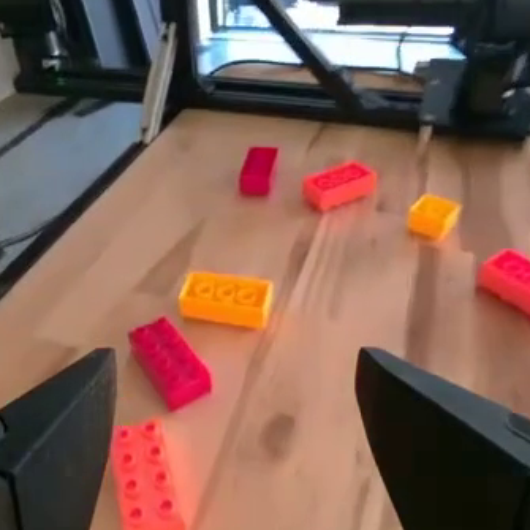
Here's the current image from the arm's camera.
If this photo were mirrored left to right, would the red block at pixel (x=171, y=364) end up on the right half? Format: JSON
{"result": "yes"}
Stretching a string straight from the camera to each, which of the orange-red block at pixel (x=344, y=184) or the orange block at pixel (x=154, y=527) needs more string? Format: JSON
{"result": "the orange-red block"}
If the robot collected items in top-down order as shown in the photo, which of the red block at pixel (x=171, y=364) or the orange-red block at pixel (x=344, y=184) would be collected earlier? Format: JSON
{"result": "the orange-red block"}
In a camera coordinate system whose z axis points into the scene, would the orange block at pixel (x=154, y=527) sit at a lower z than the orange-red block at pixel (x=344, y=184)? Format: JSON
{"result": "yes"}
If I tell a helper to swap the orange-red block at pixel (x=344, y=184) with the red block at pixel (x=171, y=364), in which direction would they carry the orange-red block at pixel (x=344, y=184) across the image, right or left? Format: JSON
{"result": "left"}
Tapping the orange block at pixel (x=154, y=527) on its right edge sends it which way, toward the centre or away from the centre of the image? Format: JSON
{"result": "away from the centre"}
